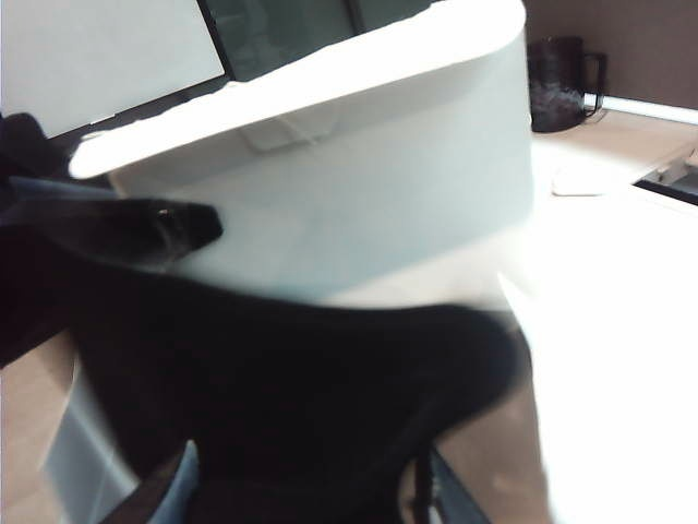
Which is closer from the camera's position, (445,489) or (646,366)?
(445,489)

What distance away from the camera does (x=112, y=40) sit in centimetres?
218.0

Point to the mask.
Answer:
[296,405]

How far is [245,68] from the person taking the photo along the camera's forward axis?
2.622 meters

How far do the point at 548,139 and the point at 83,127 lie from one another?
88.87 inches

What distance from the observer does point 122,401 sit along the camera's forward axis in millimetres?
154

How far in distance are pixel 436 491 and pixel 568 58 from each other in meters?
0.644

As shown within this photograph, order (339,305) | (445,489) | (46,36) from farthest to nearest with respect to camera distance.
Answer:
(46,36)
(339,305)
(445,489)

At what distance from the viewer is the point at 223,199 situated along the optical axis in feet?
0.467

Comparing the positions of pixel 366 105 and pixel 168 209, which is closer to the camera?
pixel 366 105

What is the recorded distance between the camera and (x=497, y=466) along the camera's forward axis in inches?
11.43

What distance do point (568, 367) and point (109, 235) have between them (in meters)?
0.295

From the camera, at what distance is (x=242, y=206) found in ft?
0.472

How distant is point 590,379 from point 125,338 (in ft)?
0.925

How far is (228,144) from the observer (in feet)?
0.420

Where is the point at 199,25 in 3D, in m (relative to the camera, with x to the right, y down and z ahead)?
(-0.715, -1.074, 2.283)

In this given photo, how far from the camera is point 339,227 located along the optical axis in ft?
0.482

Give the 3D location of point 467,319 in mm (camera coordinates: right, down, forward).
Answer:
(37, 20, 165)
